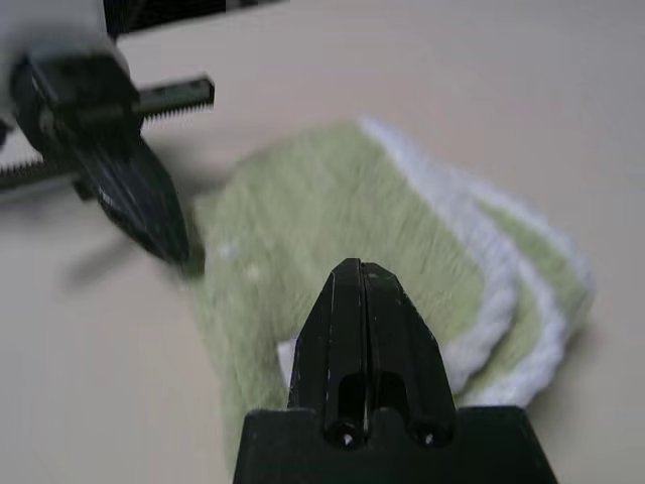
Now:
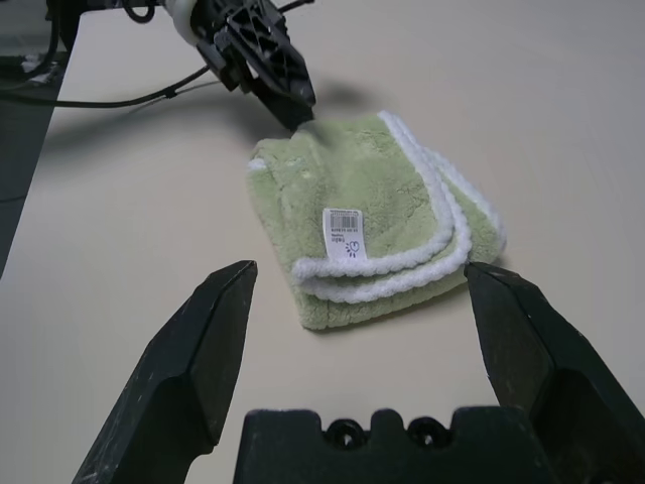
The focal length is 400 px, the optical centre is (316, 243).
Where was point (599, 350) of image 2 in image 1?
out of view
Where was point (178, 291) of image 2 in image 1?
out of view
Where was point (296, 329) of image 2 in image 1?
out of view
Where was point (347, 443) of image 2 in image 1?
on the gripper
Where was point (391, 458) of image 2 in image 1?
on the gripper
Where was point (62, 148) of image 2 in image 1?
out of view
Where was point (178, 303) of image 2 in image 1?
out of view
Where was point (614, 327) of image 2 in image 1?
out of view
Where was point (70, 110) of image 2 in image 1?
out of view
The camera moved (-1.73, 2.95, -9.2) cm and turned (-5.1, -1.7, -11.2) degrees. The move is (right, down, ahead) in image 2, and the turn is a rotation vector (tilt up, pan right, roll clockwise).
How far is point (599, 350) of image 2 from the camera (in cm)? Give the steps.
In image 1: out of view, so can't triangulate
Depth by eye: about 22.8 cm
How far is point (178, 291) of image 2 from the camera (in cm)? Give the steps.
In image 1: out of view, so can't triangulate
Depth by eye: about 24.1 cm
